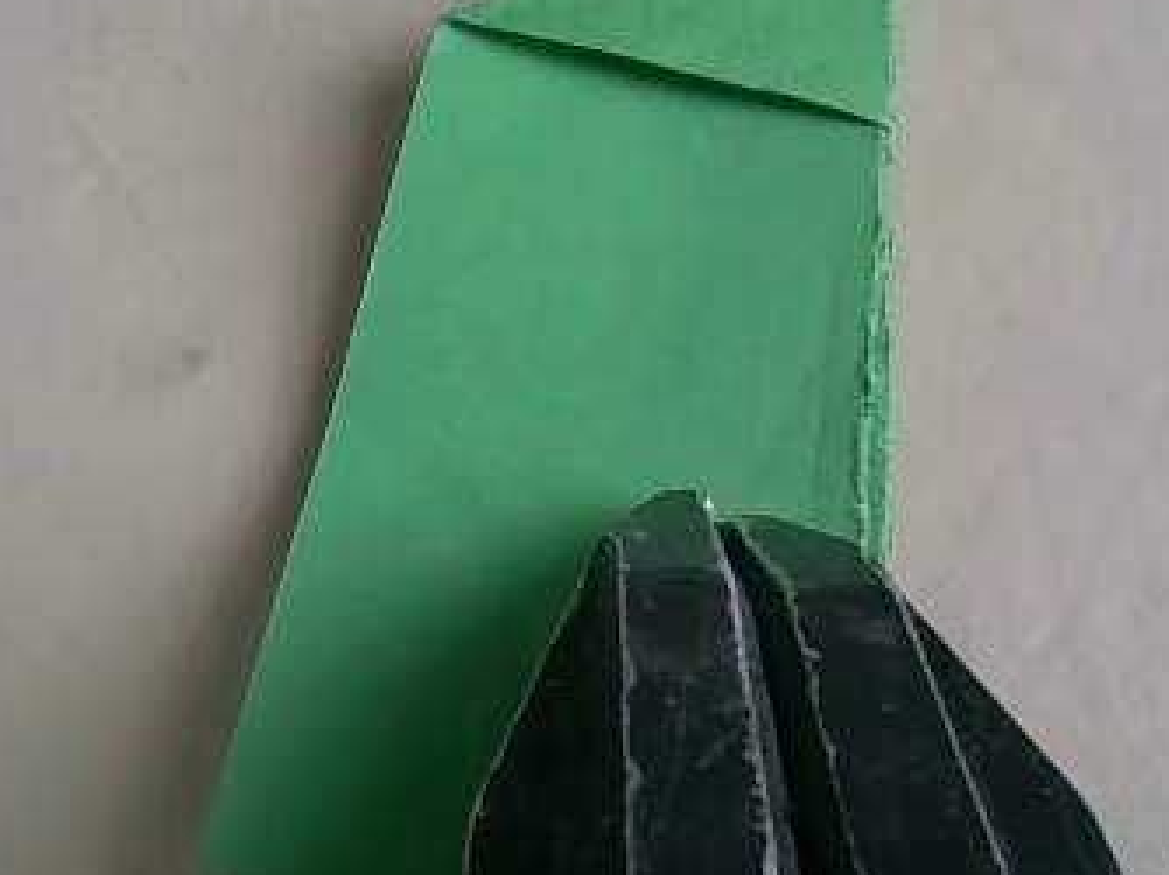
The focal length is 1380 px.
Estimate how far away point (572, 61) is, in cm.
12.1
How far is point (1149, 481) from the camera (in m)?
0.114
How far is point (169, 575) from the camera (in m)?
0.109
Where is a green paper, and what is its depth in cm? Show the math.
Position in the image: (624, 285)
Edges: (353, 333), (882, 484)
Apparent size = √((882 - 353)² + (484 - 333)²) = 550 px
Actual size ≈ 4.3 cm
Depth = focal length · actual size / apparent size = 1380 · 4.3 / 550 = 10.8 cm
